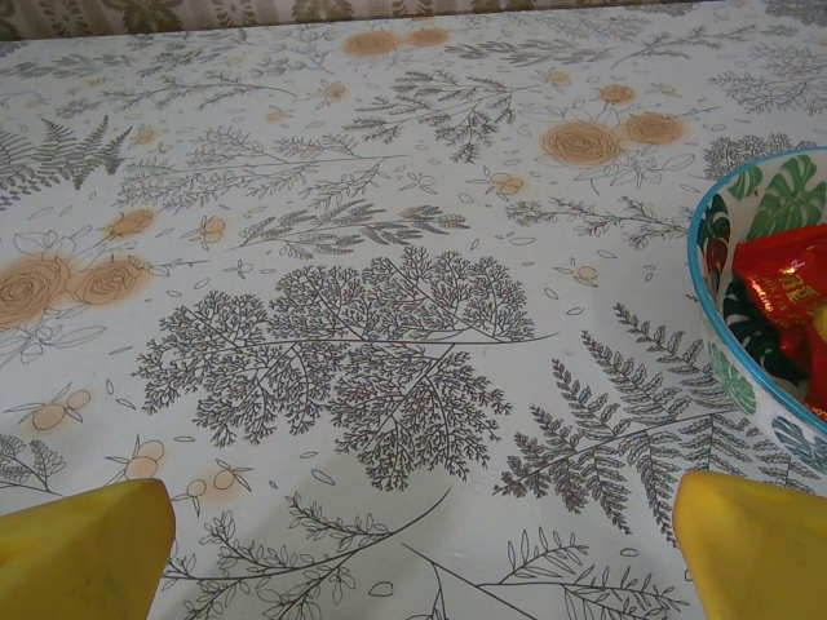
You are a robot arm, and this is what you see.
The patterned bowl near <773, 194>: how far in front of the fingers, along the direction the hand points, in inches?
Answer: 3.8 in
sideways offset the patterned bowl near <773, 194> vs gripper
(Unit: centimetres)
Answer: right 11.8 cm
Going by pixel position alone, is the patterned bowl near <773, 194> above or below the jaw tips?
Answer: above
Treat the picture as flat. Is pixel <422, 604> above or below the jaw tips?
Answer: below
